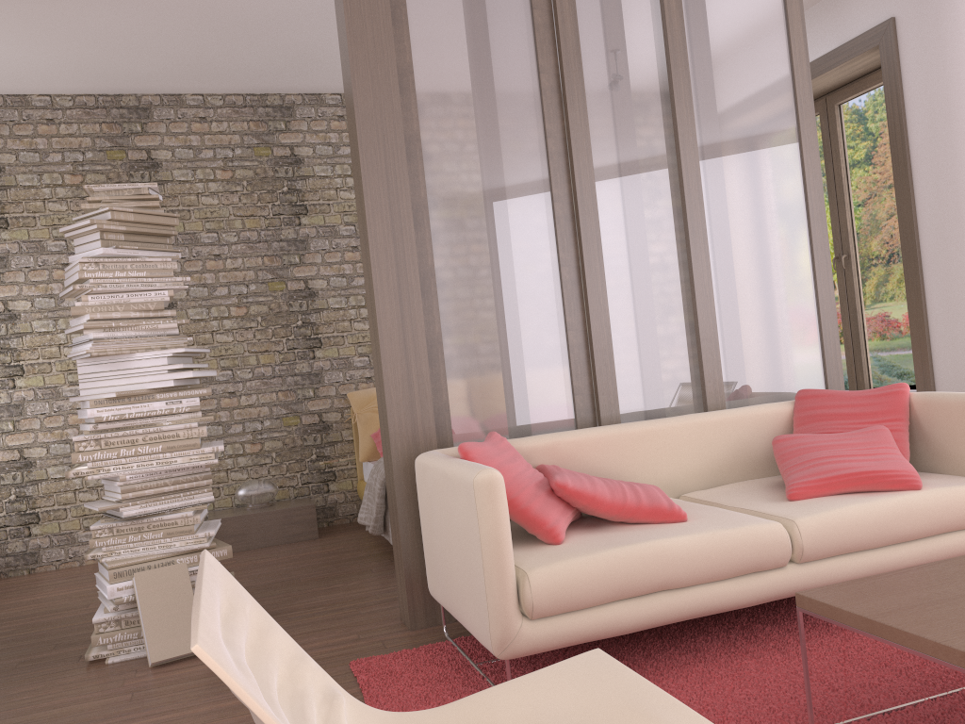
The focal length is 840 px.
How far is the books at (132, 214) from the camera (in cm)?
386.6
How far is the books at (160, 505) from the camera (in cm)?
383.4
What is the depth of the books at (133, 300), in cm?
384.9
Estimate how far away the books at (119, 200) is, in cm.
388.0
